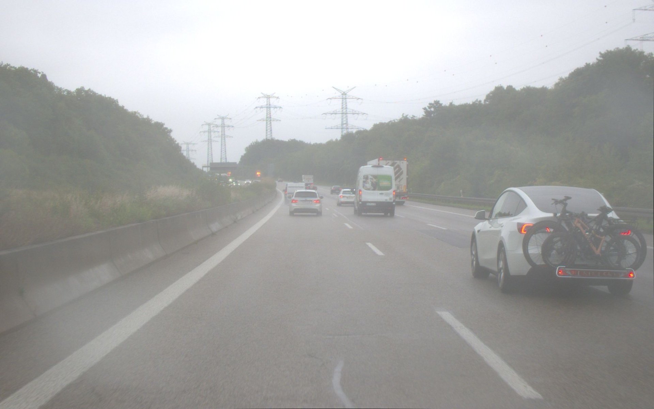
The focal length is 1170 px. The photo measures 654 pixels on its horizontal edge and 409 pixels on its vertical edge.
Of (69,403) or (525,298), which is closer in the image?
(69,403)

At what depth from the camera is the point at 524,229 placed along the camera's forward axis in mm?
14842

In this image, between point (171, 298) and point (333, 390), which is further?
point (171, 298)

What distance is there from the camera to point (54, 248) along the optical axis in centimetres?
1427

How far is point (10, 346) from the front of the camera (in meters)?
11.1

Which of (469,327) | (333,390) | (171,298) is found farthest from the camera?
(171,298)

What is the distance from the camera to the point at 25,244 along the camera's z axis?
43.8 ft

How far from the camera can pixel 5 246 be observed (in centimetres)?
1277

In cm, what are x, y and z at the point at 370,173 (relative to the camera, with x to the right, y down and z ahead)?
(240, -138, 6130)

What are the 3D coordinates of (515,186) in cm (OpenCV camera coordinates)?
(247, -17, 1513)

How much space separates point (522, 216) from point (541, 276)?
0.85 meters

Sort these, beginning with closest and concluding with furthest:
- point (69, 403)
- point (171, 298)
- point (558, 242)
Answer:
point (69, 403) → point (558, 242) → point (171, 298)

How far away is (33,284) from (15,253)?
394 mm

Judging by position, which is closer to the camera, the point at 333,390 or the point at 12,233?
the point at 333,390

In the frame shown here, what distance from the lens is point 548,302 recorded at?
14966 millimetres

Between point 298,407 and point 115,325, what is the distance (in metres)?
5.36

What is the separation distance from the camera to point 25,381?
9.22 m

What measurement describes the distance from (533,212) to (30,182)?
6.50 metres

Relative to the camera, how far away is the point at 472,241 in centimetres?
1518

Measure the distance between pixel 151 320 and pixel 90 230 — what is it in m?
4.02

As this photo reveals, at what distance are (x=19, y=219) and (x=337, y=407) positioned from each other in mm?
7586

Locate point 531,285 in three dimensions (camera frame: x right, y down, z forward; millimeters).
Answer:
(2681, 1092, 15166)

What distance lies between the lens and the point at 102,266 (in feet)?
56.2
